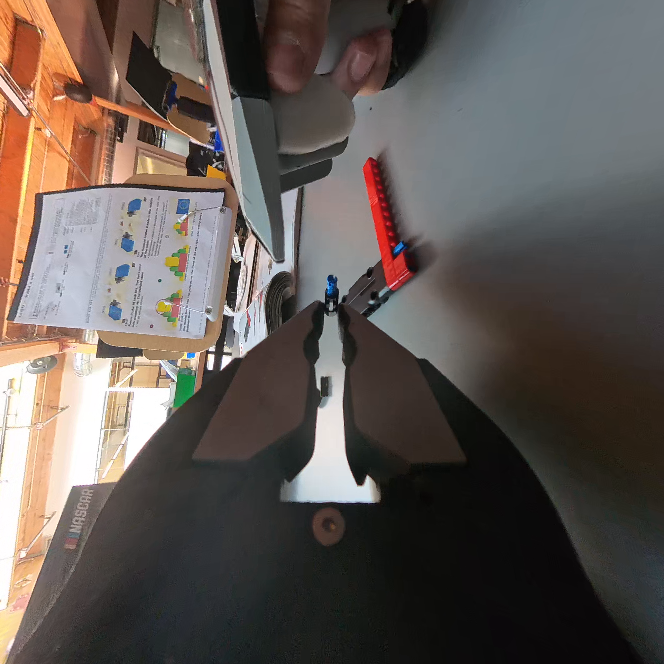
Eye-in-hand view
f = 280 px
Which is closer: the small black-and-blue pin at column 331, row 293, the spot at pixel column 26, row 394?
small black-and-blue pin at column 331, row 293

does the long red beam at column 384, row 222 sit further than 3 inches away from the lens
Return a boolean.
True

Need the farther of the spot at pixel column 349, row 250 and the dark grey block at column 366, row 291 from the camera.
spot at pixel column 349, row 250

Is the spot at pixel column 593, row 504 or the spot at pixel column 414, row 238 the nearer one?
spot at pixel column 593, row 504

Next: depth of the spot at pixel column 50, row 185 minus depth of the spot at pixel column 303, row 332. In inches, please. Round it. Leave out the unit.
191

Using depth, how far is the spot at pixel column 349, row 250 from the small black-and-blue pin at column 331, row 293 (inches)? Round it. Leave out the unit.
3

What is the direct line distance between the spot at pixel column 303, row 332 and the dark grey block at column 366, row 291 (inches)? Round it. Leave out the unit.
3

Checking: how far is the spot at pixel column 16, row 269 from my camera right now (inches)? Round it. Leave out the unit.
164

